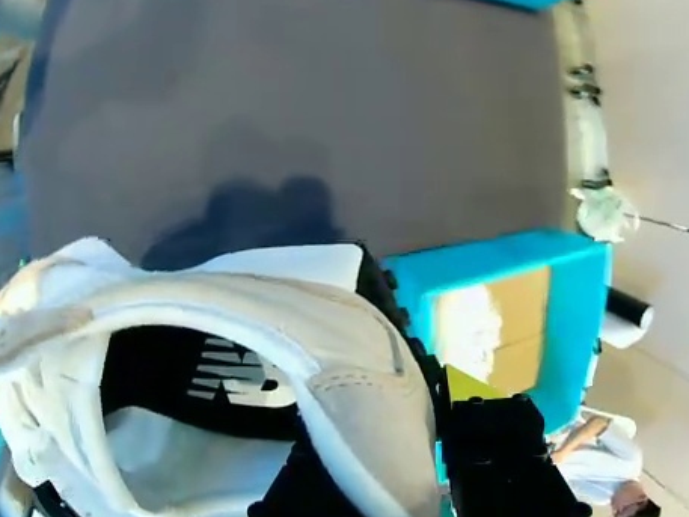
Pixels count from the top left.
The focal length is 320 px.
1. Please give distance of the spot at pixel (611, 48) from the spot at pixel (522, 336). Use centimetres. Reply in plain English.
As the crow flies, the spot at pixel (611, 48) to the spot at pixel (522, 336) is 157.7 cm.
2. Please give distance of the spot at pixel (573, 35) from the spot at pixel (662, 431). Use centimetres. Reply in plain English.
As the crow flies, the spot at pixel (573, 35) to the spot at pixel (662, 431) is 240.7 cm.
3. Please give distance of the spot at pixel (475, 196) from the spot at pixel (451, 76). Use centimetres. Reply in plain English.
As the crow flies, the spot at pixel (475, 196) to the spot at pixel (451, 76) is 18.5 cm.
